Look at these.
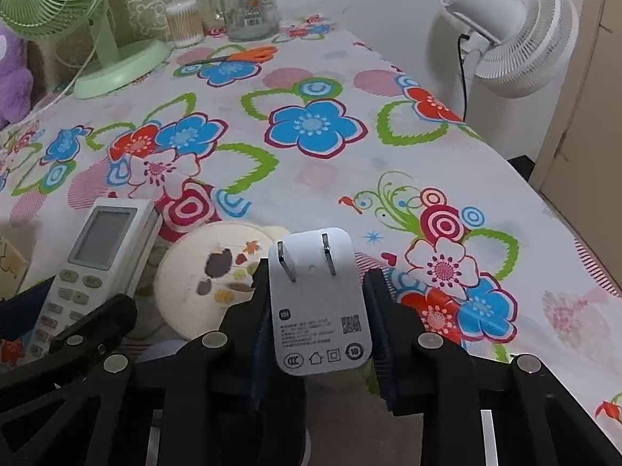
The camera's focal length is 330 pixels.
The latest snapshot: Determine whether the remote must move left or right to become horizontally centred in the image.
Right.

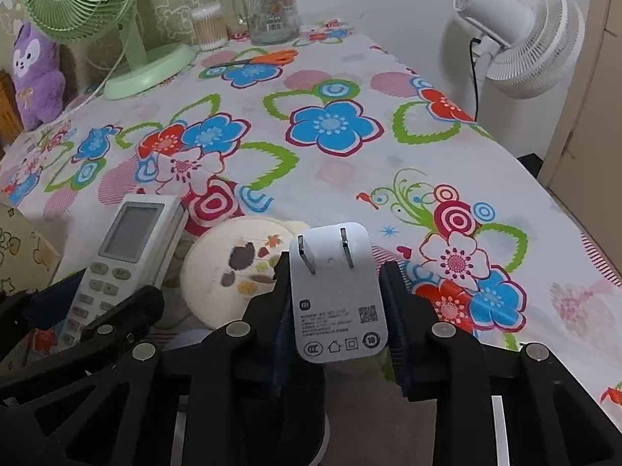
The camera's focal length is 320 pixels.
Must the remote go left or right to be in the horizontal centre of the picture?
Right.

